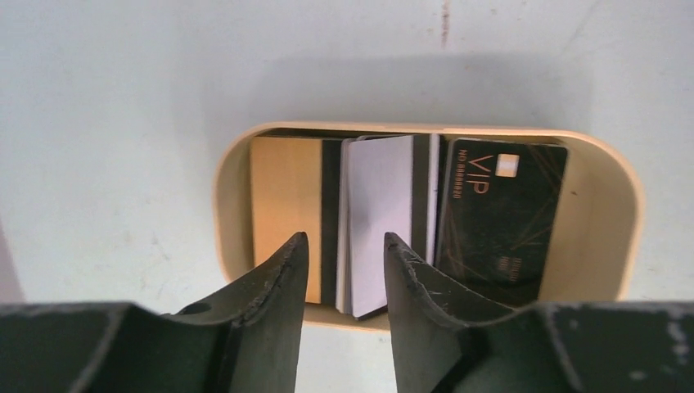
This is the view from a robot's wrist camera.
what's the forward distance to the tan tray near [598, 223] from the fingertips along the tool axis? 2cm
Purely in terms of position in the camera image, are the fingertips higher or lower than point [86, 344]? Higher
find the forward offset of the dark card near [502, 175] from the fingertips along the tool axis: 4cm
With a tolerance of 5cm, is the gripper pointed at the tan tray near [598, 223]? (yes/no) No
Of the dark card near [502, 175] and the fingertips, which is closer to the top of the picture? The dark card near [502, 175]
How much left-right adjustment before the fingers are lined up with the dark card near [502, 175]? 8cm to the right
